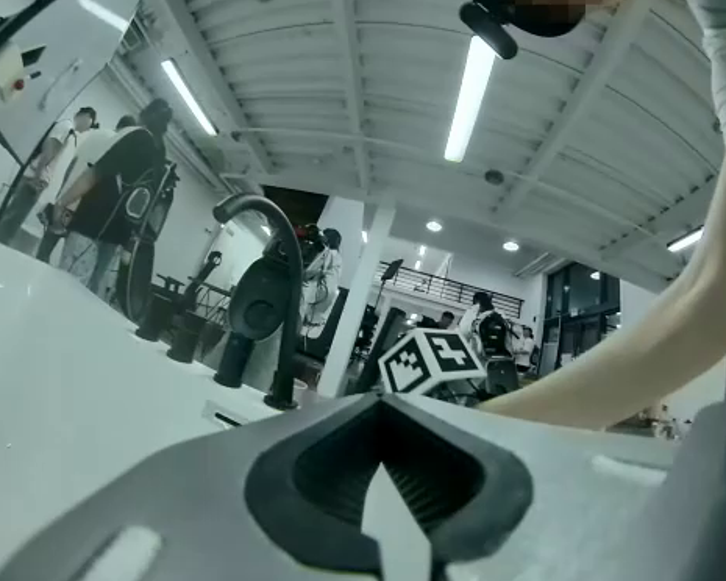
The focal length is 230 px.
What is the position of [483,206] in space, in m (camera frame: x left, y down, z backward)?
(-1.638, -1.133, -2.854)

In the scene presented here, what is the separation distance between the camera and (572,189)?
194.8 centimetres

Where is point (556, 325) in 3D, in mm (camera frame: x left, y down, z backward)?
(-5432, 1074, -5440)

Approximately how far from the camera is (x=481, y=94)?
1.246 m

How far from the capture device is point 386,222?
298.9cm

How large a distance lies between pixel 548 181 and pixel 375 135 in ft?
6.691

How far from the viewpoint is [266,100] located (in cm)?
216.3

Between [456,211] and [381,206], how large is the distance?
101.9cm

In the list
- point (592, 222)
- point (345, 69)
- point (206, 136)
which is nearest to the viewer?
point (345, 69)

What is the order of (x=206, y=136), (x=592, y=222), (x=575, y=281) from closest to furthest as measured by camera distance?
(x=592, y=222) → (x=206, y=136) → (x=575, y=281)

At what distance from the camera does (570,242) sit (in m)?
2.616

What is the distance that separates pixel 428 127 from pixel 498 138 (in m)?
0.710

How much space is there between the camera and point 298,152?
295.3 centimetres

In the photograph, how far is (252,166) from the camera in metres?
3.381

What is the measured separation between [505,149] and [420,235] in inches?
105.05

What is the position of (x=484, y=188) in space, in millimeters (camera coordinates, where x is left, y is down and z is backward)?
(-1501, -1258, -2530)

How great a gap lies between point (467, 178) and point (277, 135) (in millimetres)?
2561

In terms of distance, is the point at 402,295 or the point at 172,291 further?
the point at 402,295

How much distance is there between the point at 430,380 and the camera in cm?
21.1

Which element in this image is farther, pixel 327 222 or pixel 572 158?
pixel 327 222

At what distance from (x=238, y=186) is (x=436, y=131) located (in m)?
3.581

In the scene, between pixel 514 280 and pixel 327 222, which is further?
pixel 514 280

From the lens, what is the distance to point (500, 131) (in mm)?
1737
